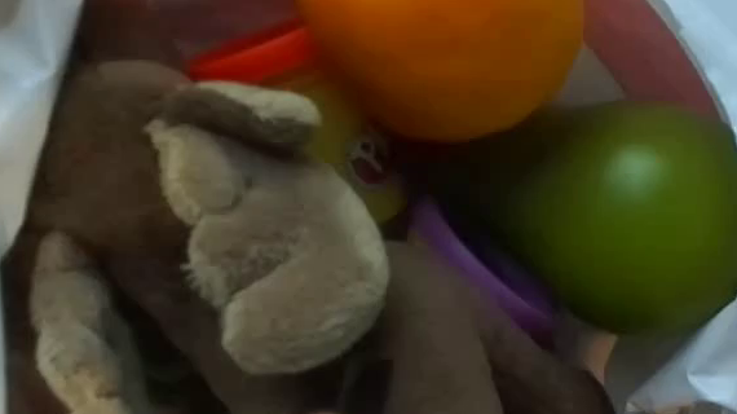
The distance between the camera and the green fruit at pixel (638,225) comes out to 9.0 inches.
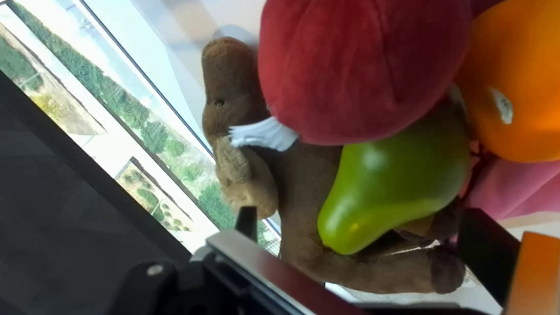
The distance between the camera and pixel (133,283) comes out to 3.8 inches.
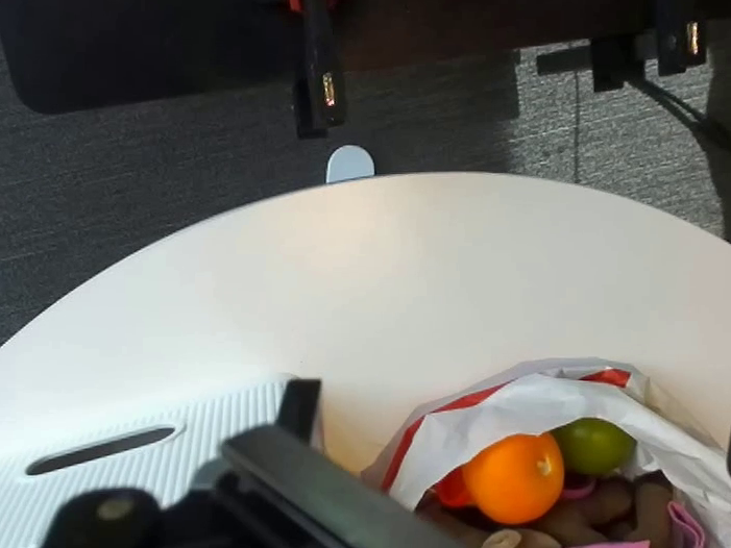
The distance between the camera and the black stand at pixel (132,25) comes out to 19.8 inches.
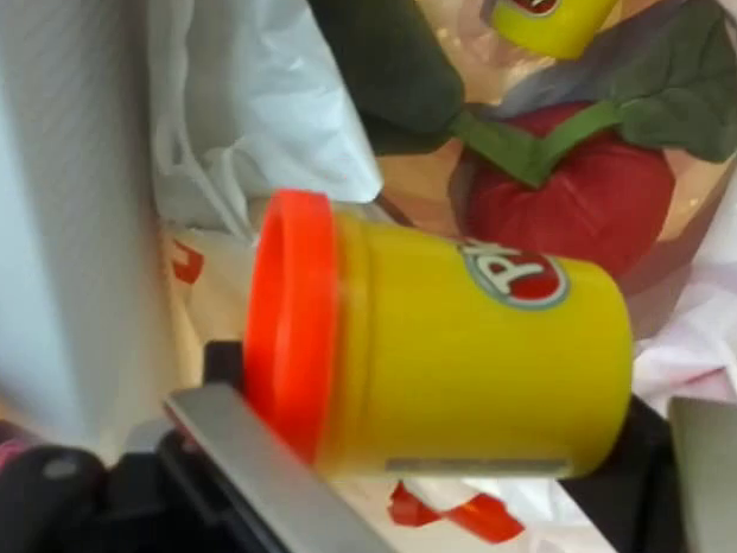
The distance between the camera and the yellow tub at pixel (458,355) comes out to 5.0 inches.
